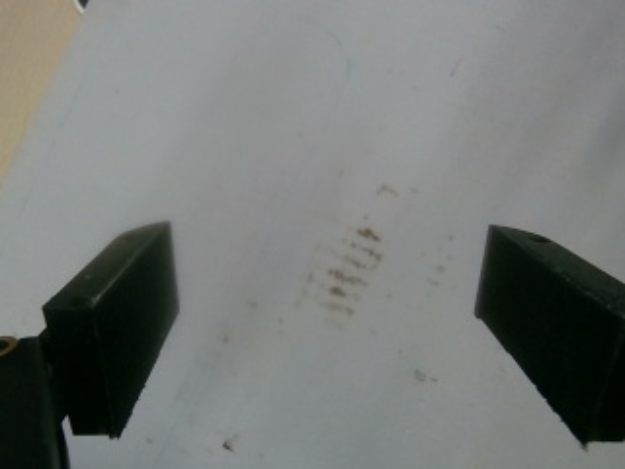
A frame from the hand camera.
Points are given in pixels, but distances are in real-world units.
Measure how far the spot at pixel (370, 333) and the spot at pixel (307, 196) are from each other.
I get 10.4 cm.
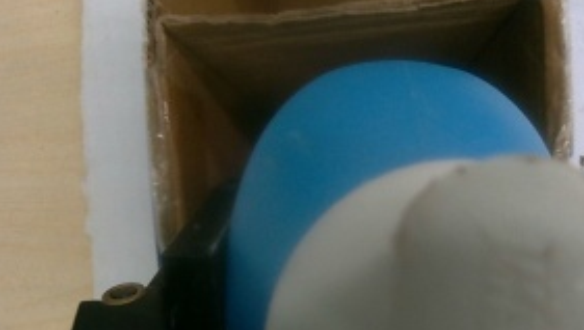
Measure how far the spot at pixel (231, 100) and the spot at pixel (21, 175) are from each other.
I get 23.3 cm.
